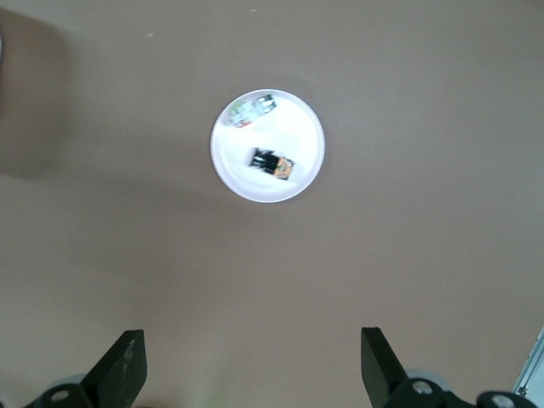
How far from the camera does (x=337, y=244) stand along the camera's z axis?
657 mm

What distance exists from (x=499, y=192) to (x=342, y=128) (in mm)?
306

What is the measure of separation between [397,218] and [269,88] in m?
0.316

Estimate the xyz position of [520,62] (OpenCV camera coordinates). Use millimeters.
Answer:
(413, -235, 595)

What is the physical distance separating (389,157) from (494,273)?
0.302 m

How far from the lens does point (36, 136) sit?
61.3cm

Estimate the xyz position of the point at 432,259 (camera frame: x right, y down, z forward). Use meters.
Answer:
(0.294, 0.101, 0.665)

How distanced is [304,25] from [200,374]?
65.6 centimetres

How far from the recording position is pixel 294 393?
720mm

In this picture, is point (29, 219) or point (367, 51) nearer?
point (367, 51)

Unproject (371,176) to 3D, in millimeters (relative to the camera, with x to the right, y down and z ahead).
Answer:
(172, -49, 632)

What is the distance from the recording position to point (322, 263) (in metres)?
0.664

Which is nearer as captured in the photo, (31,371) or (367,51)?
(367,51)

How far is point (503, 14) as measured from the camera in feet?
1.904

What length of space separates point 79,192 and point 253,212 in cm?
30.3

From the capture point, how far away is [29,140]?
0.614 meters

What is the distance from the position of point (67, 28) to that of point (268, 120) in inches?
13.73

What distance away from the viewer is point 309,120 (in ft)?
1.973

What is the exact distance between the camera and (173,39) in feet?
1.915

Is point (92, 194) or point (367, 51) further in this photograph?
point (92, 194)

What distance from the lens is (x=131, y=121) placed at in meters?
0.610
